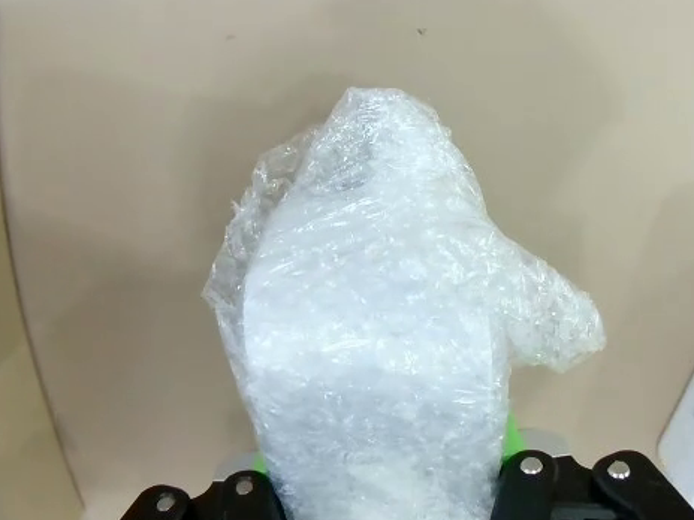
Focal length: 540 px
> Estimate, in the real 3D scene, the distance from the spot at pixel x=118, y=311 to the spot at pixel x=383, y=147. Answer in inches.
Somewhere around 5 inches.
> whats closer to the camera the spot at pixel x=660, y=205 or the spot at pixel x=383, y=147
I'd say the spot at pixel x=383, y=147.
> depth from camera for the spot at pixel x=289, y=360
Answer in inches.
Close to 4 inches.
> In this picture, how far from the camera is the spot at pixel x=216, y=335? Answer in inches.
8 inches or so.
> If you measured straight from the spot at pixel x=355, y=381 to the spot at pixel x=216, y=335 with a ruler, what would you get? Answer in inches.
I'd say 4 inches.
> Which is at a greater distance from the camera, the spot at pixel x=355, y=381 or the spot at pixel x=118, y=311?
The farther one is the spot at pixel x=118, y=311.
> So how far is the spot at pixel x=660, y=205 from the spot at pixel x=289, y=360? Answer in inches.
Approximately 6 inches.
